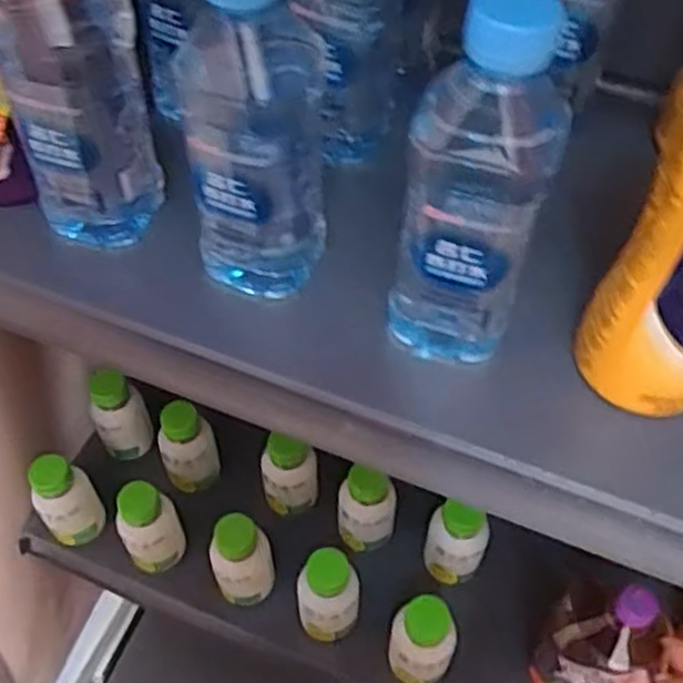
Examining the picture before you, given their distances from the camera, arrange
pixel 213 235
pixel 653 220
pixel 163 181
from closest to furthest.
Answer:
1. pixel 653 220
2. pixel 213 235
3. pixel 163 181

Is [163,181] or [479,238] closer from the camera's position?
[479,238]

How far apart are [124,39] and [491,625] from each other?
0.701 metres

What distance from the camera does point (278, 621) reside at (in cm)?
84.1

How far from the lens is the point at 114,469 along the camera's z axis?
3.045 feet

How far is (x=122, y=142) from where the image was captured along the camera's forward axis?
1.258ft

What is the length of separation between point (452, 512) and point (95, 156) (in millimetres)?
506

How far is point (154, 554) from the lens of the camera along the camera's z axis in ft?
2.623

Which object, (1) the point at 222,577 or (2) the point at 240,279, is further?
(1) the point at 222,577

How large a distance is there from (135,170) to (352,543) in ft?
1.776

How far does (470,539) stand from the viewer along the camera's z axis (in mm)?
757

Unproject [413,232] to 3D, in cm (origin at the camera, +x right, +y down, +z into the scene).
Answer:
(3.2, -4.9, 34.9)

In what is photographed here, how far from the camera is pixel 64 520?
811 mm

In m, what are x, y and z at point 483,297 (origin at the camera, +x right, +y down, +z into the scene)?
(0.063, -0.019, 0.349)

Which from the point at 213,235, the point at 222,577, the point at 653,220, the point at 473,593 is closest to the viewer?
the point at 653,220

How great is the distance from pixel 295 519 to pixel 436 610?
0.751ft

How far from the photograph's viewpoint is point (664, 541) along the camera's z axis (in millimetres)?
353

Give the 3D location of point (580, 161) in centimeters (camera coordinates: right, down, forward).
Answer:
(16.8, -12.7, 55.3)

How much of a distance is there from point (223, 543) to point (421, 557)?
8.62 inches

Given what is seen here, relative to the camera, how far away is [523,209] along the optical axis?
0.308m

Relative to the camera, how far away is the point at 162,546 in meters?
0.799

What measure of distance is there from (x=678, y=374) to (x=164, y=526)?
0.574 metres

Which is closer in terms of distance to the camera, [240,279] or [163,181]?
[240,279]
